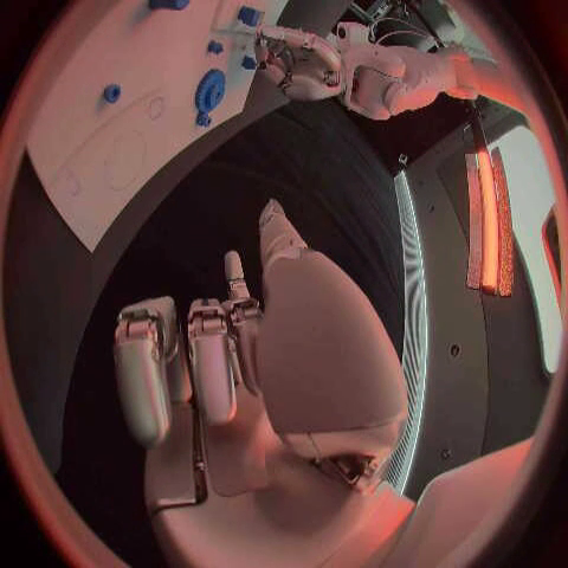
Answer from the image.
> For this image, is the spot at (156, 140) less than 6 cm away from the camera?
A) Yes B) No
B) No
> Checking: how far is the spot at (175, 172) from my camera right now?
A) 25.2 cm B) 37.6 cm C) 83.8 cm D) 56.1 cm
A) 25.2 cm
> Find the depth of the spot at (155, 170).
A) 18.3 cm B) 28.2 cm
A) 18.3 cm
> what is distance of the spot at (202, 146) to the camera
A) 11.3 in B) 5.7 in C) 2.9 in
A) 11.3 in
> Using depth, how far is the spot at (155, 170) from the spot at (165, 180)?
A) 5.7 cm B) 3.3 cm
A) 5.7 cm
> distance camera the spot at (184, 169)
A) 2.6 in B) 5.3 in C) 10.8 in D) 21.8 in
C) 10.8 in
